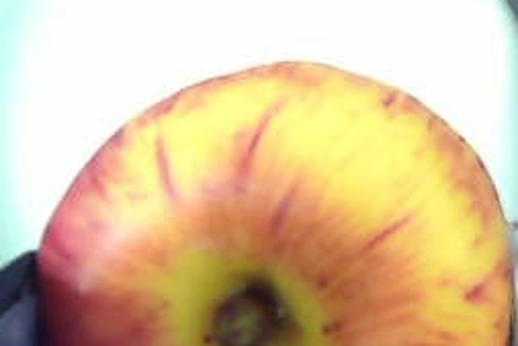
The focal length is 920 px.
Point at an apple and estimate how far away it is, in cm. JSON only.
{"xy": [277, 261], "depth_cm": 11.7}
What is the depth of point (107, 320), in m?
0.12
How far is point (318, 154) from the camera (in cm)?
11.7
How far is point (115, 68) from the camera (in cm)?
33.3
